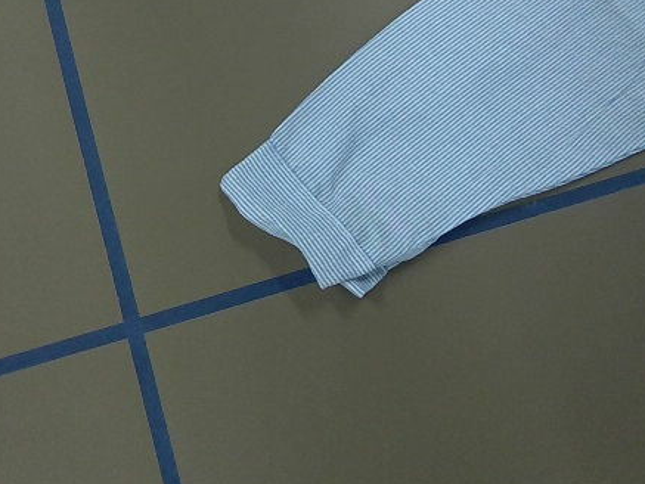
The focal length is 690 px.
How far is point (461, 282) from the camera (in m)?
0.442
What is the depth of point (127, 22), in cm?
45.6
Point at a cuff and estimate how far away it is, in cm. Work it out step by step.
Location: (263, 189)
Edges: (242, 162), (346, 280)
Size in pixels = √((346 - 242)² + (280 - 162)²) = 157 px
Actual size ≈ 10.0 cm
Depth = focal length · actual size / size in pixels = 690 · 10.0 / 157 = 43.9 cm
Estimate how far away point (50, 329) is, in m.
0.424
